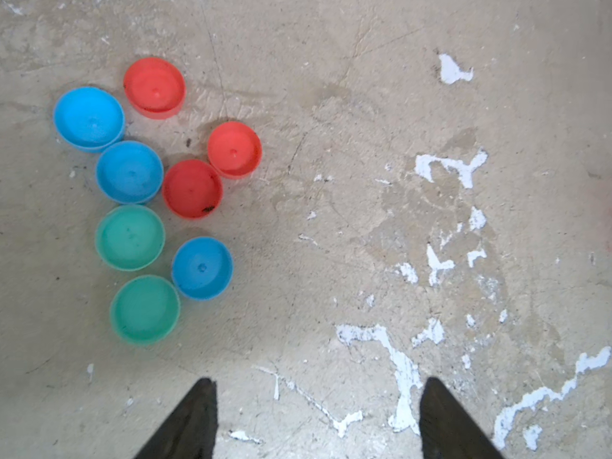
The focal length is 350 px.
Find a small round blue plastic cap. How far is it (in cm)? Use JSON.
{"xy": [202, 262], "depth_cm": 16.1}
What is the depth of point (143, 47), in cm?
17.3
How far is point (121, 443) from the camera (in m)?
0.142
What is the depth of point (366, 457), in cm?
17.7
